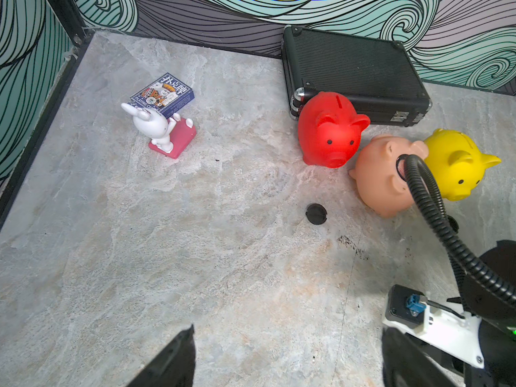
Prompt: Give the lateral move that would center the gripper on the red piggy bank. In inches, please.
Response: Right by 2.6 inches

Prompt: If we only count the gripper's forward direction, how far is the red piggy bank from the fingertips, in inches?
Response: 11.9 inches

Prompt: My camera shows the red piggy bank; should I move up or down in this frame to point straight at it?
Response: Up

